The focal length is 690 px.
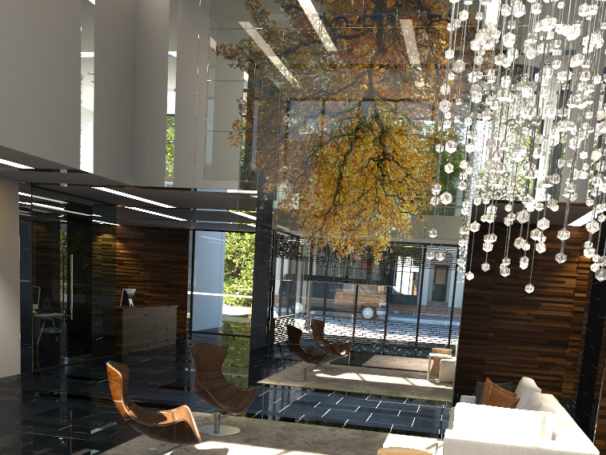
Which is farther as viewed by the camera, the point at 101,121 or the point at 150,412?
the point at 101,121

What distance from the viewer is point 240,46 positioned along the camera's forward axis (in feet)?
28.9

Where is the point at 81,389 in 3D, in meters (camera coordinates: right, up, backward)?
(-3.03, -2.17, -9.21)

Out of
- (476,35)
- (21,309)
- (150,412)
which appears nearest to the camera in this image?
(476,35)

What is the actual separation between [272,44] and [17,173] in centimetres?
368

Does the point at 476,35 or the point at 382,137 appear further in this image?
the point at 382,137

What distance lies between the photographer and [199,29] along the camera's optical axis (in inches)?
392

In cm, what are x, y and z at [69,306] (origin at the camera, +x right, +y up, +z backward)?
(-391, -131, -1163)

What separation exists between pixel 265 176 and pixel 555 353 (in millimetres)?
5969

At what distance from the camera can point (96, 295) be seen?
40.9ft

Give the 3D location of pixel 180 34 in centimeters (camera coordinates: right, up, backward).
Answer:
(-161, 244, -1000)

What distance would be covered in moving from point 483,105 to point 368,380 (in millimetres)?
3677

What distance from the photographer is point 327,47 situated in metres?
8.58

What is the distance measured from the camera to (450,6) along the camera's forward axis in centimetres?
831

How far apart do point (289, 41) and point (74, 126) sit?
2681mm

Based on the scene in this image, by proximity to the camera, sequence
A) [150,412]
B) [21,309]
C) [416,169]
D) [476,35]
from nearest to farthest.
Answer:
[476,35]
[150,412]
[416,169]
[21,309]

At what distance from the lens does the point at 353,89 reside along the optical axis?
8472mm

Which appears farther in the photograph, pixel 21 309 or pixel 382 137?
pixel 21 309

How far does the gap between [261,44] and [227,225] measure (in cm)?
838

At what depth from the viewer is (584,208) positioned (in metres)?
9.15

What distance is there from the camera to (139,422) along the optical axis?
5317mm

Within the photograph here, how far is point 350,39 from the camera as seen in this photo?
28.0ft

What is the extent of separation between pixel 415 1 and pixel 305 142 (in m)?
1.87
